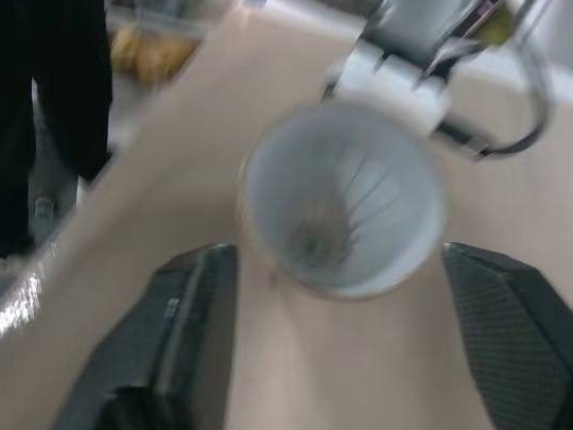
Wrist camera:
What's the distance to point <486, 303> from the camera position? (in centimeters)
The depth is 7.9 centimetres.
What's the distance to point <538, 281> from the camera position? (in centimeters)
The depth is 7.2 centimetres.
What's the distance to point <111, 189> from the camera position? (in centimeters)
The depth is 28.5 centimetres.
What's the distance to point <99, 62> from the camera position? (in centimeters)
The depth is 86.6 centimetres.
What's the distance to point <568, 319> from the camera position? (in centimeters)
The depth is 6.4 centimetres.
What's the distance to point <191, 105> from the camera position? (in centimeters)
The depth is 36.4 centimetres.
